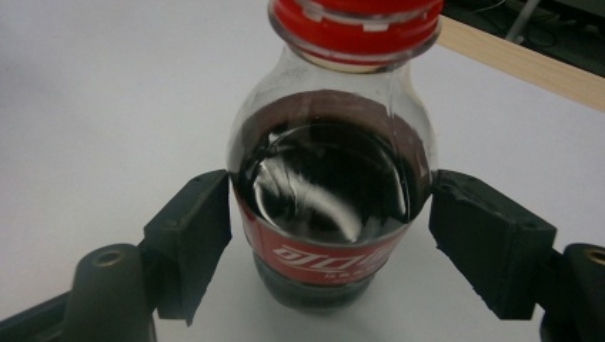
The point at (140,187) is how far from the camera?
19.3 cm.
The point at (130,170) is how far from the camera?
20.0 cm.
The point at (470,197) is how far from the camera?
8.3 cm.
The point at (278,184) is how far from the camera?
7.5 cm.
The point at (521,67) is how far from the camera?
29.1 cm.
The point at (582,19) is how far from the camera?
139.3 cm.
